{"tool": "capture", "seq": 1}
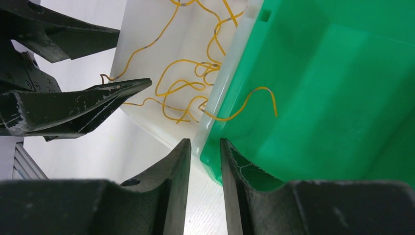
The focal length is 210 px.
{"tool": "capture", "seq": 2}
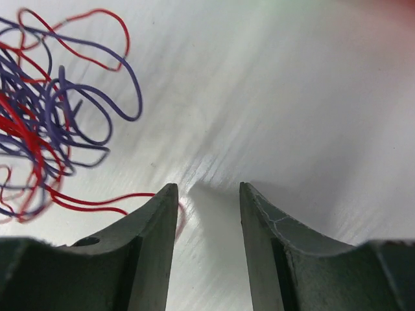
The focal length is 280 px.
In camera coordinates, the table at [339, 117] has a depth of 14.0 cm.
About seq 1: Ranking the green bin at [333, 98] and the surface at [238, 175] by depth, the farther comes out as the green bin at [333, 98].
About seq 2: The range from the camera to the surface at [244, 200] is 12.9 cm.
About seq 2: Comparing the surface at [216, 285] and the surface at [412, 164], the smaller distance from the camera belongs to the surface at [412, 164].
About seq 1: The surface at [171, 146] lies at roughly 22.3 cm from the camera.
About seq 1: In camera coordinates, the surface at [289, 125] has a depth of 19.7 cm.
